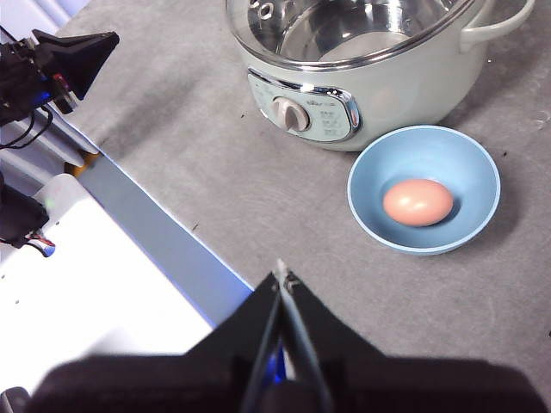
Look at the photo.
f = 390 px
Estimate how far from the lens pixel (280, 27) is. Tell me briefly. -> Pixel (280, 27) sits about 0.420 m away.
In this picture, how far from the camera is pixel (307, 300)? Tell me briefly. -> About 0.106 m.
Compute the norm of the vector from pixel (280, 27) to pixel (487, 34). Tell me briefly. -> Roughly 0.209 m.
